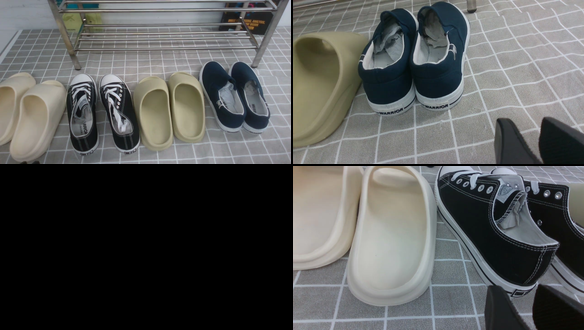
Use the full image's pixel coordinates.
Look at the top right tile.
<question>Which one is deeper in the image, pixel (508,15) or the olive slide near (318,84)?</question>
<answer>pixel (508,15)</answer>
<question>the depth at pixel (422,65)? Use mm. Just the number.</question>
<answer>248</answer>
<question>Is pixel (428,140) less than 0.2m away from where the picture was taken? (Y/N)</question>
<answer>Y</answer>
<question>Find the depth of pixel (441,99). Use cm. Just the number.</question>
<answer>28</answer>
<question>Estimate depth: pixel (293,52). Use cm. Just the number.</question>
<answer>33</answer>
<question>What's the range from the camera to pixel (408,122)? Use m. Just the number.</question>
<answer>0.29</answer>
